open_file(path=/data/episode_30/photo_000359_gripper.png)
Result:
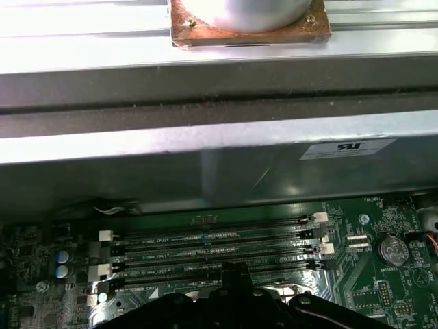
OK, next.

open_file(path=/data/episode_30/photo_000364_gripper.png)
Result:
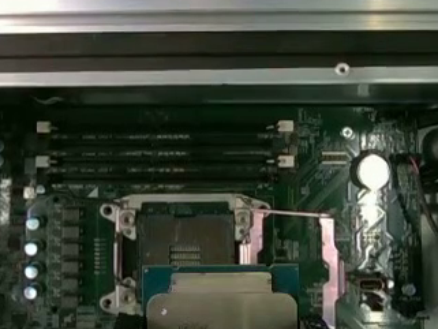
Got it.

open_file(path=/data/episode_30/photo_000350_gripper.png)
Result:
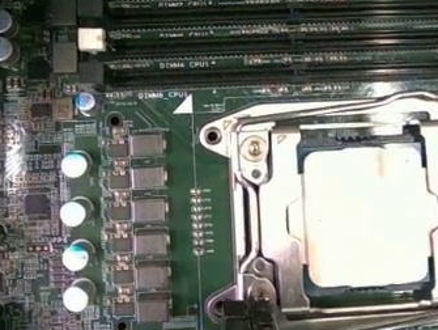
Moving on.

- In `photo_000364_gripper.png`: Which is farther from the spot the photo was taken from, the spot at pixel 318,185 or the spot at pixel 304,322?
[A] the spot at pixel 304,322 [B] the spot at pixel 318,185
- [B] the spot at pixel 318,185
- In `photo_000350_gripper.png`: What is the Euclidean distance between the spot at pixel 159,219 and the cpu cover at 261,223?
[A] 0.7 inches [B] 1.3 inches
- [B] 1.3 inches
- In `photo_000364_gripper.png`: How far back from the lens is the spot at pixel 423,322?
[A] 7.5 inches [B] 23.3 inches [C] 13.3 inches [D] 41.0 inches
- [C] 13.3 inches
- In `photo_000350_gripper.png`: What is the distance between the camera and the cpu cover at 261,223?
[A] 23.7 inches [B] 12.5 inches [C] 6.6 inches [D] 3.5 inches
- [C] 6.6 inches
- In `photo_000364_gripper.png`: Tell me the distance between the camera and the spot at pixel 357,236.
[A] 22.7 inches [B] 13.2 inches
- [B] 13.2 inches
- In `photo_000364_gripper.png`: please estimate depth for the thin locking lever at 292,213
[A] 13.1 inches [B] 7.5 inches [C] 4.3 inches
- [A] 13.1 inches
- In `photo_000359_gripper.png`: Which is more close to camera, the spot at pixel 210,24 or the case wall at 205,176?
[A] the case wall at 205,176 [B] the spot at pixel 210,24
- [A] the case wall at 205,176
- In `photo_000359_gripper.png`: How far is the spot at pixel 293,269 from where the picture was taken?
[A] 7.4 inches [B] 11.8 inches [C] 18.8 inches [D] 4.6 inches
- [A] 7.4 inches
